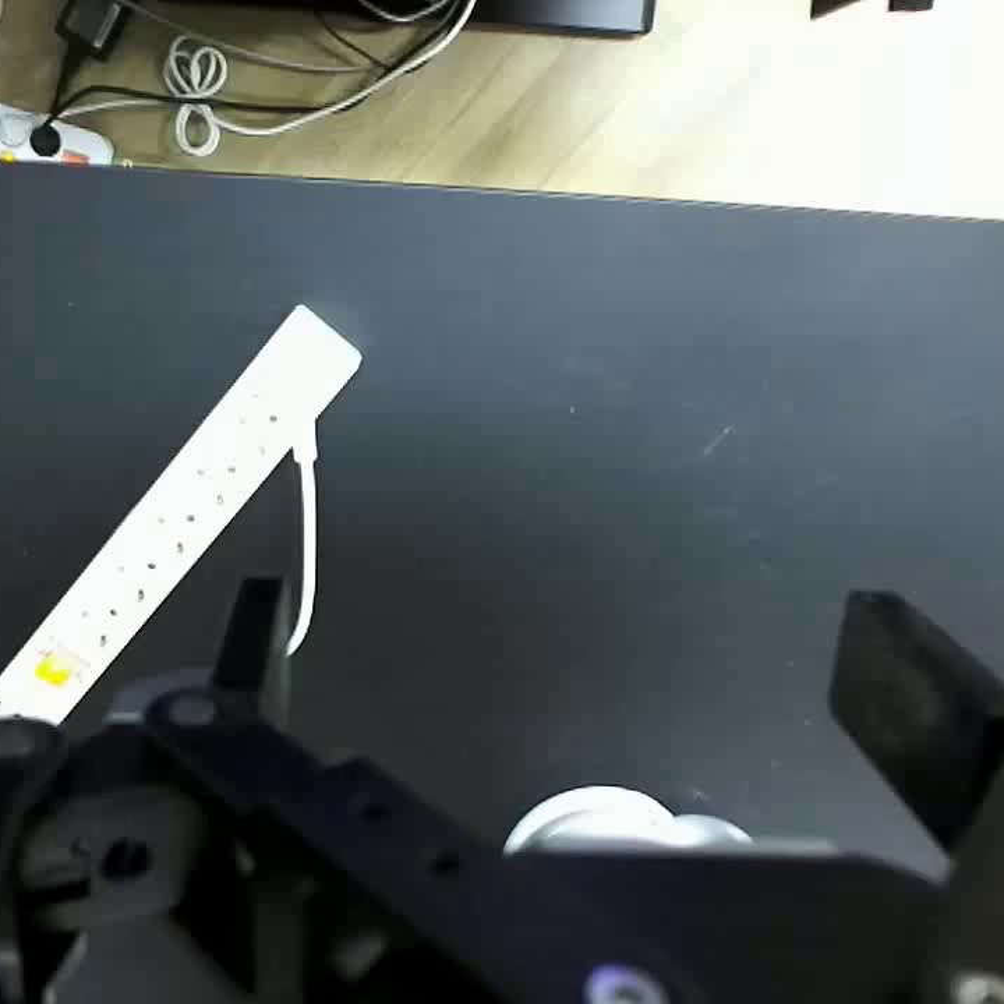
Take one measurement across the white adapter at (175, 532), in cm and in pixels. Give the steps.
True span ≈ 5.1 cm
Edge pixels: (138, 502), (202, 554)
Span in pixels = √((202 − 138)² + (554 − 502)²) = 82 px
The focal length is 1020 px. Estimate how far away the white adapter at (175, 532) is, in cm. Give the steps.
Distance from the camera = focal length × true span / span in pixels = 1020 × 5.1 / 82 = 63.4 cm
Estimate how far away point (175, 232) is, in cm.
60.7
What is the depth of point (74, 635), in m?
0.656
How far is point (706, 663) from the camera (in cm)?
68.3
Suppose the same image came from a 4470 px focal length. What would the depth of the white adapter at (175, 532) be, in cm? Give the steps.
Distance from the camera = focal length × true span / span in pixels = 4470 × 5.1 / 82 = 278.0 cm
